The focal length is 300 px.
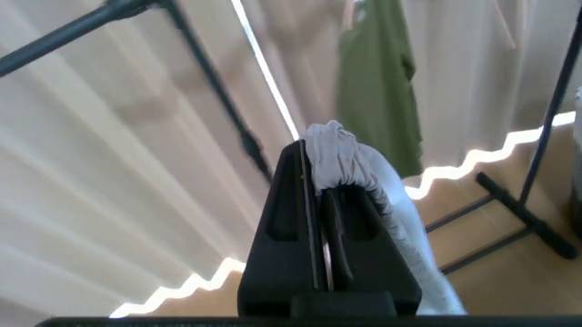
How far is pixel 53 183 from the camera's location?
790 millimetres

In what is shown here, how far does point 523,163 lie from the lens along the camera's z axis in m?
1.156

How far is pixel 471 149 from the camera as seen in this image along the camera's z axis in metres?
1.158

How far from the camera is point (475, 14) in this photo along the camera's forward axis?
0.816 meters

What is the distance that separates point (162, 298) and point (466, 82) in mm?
1513

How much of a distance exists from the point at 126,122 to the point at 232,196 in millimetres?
423

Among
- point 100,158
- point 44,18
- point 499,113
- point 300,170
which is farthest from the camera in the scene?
point 499,113

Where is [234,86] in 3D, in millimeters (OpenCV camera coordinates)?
(-148, -198, 776)

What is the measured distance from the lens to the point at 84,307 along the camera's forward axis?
1.224 meters

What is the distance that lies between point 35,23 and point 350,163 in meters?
0.699

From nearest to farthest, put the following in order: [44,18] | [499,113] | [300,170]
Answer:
[300,170] < [44,18] < [499,113]

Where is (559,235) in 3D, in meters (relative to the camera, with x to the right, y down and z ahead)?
(0.900, 0.249, 0.980)

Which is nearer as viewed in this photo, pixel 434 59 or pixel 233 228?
pixel 434 59

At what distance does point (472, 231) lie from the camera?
1.101m

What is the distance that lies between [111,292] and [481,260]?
1.441 m

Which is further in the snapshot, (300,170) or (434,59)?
(434,59)

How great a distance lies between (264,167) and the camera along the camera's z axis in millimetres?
607

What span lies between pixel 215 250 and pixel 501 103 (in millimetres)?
1216

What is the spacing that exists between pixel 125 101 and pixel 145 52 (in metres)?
0.136

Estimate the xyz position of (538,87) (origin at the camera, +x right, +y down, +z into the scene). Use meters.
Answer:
(0.887, -0.266, 1.049)

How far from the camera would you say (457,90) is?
963 mm

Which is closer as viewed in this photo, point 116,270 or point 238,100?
point 238,100

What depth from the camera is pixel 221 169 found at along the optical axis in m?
0.943
